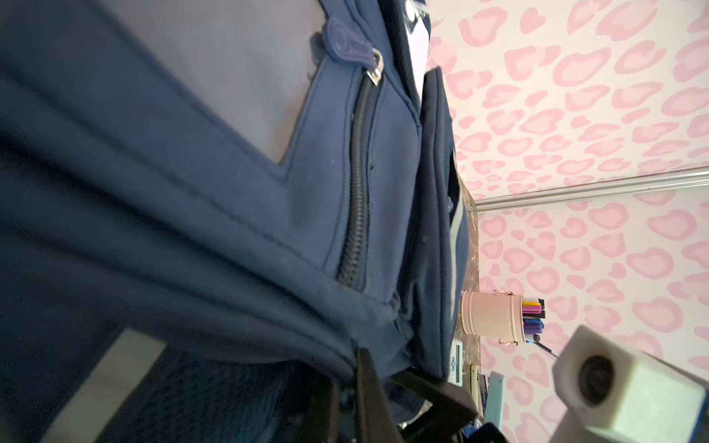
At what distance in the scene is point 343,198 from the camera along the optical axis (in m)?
0.08

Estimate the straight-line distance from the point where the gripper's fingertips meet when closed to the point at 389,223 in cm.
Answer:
5.5

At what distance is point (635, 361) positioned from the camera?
9.6 cm

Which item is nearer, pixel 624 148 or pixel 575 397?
pixel 575 397

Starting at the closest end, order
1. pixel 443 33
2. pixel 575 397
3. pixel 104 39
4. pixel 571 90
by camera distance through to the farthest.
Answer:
pixel 104 39, pixel 575 397, pixel 443 33, pixel 571 90

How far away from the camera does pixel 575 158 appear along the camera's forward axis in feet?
2.00

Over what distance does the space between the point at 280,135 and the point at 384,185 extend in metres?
0.05

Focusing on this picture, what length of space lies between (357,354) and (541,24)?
526 mm

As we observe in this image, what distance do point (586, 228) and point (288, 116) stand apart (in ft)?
3.00

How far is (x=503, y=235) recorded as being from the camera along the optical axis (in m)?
0.80

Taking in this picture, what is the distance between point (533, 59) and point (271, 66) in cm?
53.8

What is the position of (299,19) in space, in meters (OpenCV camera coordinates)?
(-0.016, -0.067, 0.088)

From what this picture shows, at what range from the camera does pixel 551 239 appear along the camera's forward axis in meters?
0.72

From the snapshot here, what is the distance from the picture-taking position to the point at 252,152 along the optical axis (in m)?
0.06

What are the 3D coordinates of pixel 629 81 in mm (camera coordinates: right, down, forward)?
(494, -227, 430)

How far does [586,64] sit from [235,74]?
1.972 ft

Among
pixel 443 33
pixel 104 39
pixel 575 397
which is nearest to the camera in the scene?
pixel 104 39

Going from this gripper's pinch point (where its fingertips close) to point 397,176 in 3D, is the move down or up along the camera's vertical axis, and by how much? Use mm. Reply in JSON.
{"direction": "up", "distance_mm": 70}

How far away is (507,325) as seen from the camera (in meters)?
0.51

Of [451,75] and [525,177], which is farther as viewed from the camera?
[525,177]

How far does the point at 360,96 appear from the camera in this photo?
0.346ft

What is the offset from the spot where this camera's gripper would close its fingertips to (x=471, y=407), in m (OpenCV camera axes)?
(0.071, 0.045, 0.042)

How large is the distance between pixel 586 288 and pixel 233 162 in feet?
2.94

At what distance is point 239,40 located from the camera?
0.06 metres

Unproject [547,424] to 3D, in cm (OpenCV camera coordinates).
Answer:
(49.6, 46.2, 60.3)

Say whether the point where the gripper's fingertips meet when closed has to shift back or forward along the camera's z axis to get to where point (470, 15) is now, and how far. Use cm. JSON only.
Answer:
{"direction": "forward", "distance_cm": 28.7}

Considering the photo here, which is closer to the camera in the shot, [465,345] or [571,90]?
[571,90]
